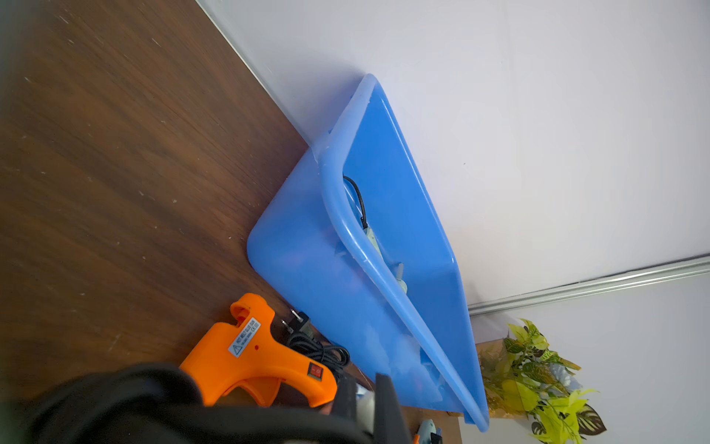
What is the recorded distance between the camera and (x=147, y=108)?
19.4 cm

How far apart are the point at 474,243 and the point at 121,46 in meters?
0.636

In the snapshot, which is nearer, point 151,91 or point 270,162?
point 151,91

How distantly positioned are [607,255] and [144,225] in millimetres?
844

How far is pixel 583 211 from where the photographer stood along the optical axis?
49.7cm

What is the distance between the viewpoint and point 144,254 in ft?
0.537

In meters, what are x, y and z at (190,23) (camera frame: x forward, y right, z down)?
(0.259, -0.171, -0.210)

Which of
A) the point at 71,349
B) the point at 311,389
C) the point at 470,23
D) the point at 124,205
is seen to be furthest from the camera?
the point at 470,23

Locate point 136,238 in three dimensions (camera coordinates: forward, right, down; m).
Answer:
(0.162, -0.143, -0.001)

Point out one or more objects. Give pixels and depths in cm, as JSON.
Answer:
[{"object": "orange glue gun", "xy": [253, 358], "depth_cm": 17.3}]

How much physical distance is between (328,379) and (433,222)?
1.148 feet

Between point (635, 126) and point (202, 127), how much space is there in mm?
580

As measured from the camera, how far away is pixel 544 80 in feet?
1.103

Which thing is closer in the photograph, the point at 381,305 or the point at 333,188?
the point at 333,188

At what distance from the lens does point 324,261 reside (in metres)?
0.187

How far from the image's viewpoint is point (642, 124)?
369mm

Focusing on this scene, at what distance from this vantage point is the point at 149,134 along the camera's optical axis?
0.189m

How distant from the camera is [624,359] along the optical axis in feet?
1.839
